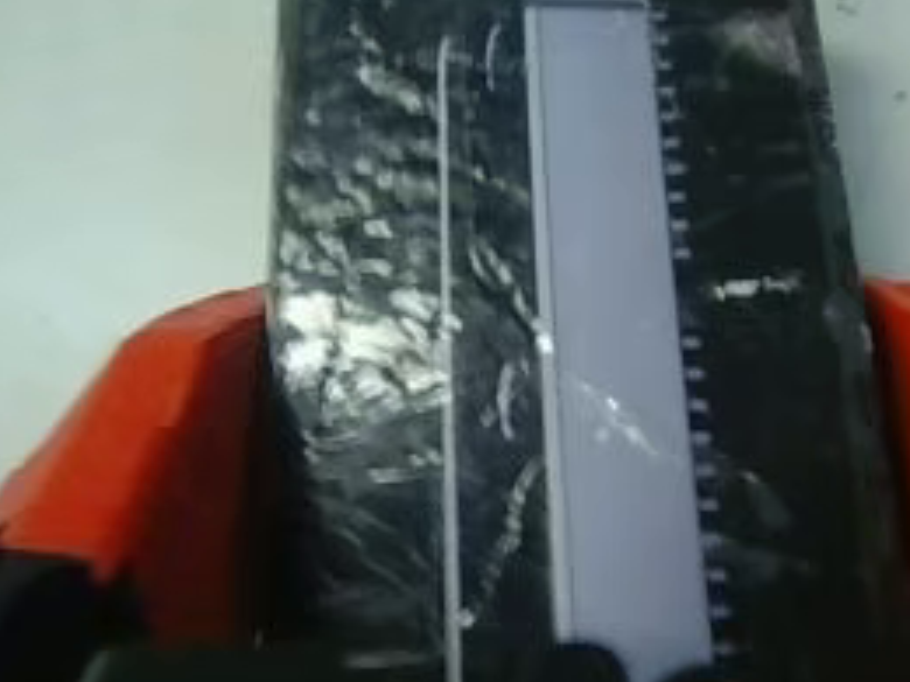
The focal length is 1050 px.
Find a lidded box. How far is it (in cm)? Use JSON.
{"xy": [561, 375], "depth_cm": 10.2}
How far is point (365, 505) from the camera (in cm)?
10.0
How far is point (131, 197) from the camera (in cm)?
14.2
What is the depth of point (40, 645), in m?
0.074
